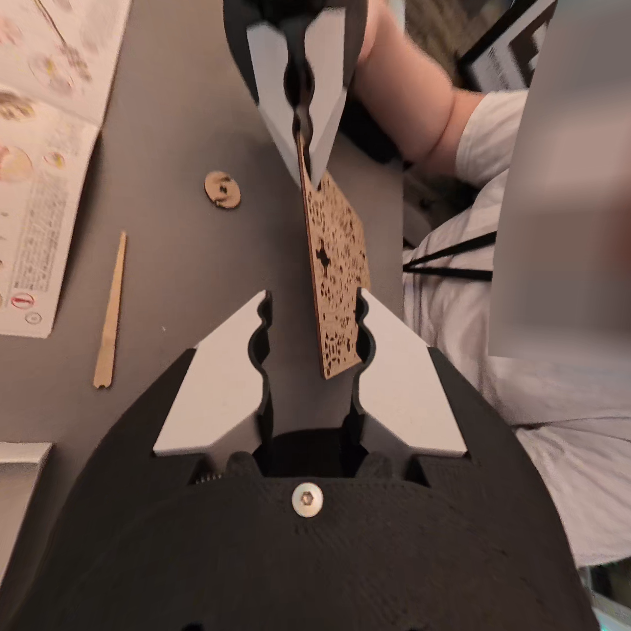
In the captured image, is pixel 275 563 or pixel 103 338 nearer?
pixel 275 563

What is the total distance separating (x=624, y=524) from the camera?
0.20 metres

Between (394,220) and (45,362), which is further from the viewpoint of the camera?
(394,220)

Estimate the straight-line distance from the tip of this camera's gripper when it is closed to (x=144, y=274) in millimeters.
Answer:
129

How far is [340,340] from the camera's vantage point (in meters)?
0.20

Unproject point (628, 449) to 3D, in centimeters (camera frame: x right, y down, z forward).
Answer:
(25.3, 10.8, 21.4)

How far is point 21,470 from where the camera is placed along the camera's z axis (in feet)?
0.47

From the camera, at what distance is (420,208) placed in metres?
1.86

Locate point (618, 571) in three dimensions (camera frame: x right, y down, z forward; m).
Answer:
(2.696, 2.275, 2.357)

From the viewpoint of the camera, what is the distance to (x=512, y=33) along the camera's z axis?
545 mm

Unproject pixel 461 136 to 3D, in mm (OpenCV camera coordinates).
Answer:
(203, -249, 369)

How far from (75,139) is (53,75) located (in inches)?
2.06

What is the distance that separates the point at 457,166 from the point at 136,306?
0.45 m

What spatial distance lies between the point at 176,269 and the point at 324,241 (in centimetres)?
11.6

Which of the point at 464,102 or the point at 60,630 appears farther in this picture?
the point at 464,102

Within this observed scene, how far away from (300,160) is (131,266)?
0.14 metres

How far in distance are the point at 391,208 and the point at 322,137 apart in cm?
24.2

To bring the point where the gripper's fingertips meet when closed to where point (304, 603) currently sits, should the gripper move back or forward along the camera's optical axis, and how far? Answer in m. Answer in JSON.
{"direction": "back", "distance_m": 0.114}

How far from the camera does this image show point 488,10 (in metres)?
3.21

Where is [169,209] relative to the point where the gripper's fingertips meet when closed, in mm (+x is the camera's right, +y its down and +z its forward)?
(-113, -68, 54)

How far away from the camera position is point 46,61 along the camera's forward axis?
0.17 m

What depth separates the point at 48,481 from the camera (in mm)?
148

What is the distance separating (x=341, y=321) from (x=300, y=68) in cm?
19.8

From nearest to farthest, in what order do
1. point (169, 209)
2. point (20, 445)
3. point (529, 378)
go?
point (20, 445) < point (169, 209) < point (529, 378)

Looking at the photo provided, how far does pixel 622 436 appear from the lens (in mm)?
218

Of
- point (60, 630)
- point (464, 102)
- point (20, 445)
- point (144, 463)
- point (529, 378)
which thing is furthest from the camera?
point (464, 102)

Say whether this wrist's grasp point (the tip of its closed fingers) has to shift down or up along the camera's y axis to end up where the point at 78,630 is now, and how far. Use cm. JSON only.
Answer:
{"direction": "down", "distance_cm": 5.8}
